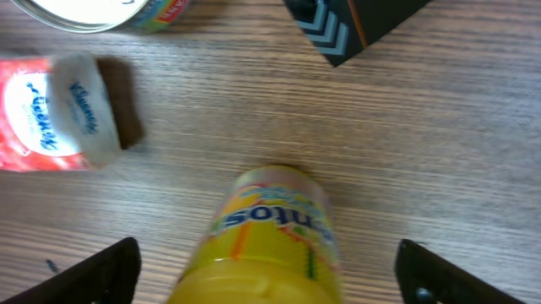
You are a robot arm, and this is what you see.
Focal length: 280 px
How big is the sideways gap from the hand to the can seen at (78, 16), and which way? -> 7.0 centimeters left
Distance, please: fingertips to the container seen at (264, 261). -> Approx. 1.8 centimeters
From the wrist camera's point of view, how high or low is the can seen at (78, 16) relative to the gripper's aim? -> 7.5 centimeters up
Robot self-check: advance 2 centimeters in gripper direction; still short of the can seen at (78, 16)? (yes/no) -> Yes
